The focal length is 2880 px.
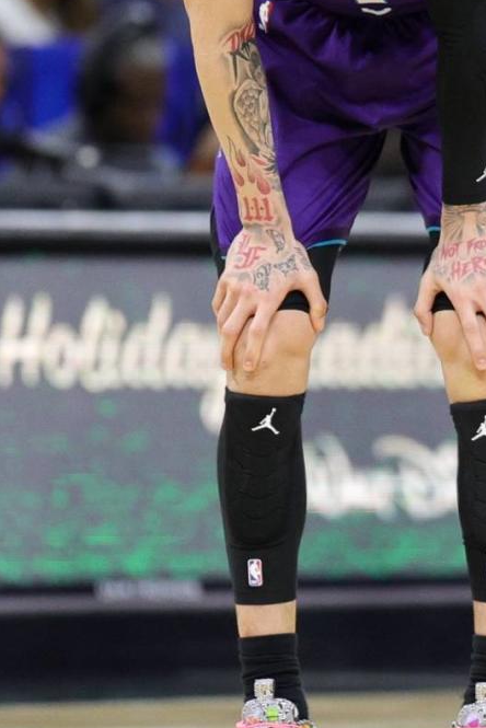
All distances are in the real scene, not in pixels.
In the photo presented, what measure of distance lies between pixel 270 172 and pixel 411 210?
2.88 meters

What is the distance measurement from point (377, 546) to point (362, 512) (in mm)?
88

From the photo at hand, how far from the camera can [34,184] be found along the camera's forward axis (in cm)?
701

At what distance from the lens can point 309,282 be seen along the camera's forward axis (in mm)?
4303

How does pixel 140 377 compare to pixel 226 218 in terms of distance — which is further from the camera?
pixel 140 377

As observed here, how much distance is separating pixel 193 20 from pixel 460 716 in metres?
1.12

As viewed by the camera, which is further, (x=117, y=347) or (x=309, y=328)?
(x=117, y=347)

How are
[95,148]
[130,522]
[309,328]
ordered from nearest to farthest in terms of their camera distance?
[309,328]
[130,522]
[95,148]

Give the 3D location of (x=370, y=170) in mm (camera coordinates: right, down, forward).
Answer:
(201, -306, 4541)

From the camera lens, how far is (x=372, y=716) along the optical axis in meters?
6.14

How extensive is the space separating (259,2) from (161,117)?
384 centimetres

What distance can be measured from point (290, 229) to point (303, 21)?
0.33 m

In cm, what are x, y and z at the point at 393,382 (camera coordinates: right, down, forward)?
(35, 4, 679)

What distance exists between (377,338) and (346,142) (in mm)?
2308

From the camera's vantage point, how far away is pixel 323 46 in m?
4.39

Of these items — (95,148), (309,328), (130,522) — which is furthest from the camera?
(95,148)

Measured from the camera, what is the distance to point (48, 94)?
8.44 m

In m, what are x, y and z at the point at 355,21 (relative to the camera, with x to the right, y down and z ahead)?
(0.17, -0.52, 4.39)

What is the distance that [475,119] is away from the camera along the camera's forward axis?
4.23m

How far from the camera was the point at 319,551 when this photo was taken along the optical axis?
6.72 meters

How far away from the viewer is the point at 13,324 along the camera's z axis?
645cm

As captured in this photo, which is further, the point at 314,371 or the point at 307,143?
the point at 314,371

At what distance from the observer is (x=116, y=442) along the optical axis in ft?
21.5
